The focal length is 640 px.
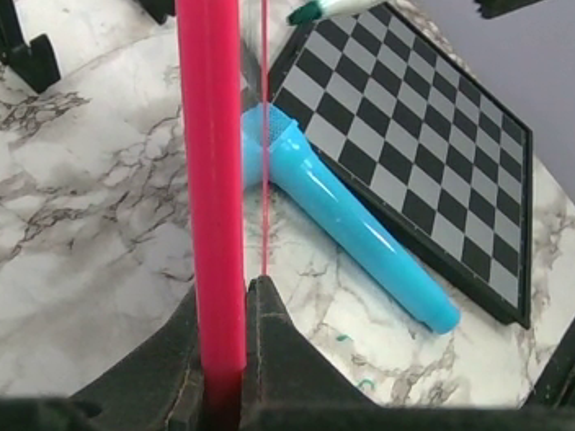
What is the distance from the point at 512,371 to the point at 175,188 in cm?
33.8

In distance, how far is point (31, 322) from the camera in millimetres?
334

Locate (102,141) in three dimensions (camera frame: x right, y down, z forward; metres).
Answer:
(-0.124, -0.050, 0.422)

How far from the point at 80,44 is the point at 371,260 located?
26.6 cm

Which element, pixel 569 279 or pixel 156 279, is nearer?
pixel 156 279

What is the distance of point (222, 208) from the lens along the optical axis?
0.245 ft

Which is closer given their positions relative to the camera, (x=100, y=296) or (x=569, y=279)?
(x=100, y=296)

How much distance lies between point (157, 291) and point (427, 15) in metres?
0.615

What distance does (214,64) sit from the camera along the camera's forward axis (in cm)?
6.6

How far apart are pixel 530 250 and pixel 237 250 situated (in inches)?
24.21

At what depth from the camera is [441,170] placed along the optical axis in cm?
61.9

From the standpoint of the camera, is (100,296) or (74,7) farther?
(74,7)

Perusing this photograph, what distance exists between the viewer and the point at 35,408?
0.034 metres

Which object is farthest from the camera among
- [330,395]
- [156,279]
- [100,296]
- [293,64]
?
[293,64]

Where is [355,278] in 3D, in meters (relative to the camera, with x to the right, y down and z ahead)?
(0.052, 0.049, 0.502)

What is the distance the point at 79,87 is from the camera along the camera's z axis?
433 mm

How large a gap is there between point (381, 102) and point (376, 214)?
13.5 cm

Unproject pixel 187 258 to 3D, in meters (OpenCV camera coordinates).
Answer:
(-0.066, 0.028, 0.416)

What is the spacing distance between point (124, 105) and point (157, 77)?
4.7 centimetres

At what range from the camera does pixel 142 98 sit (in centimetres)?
46.4

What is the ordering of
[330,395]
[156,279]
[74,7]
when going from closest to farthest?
[330,395] < [156,279] < [74,7]

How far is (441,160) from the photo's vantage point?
630 mm

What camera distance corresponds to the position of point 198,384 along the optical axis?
3.32 inches
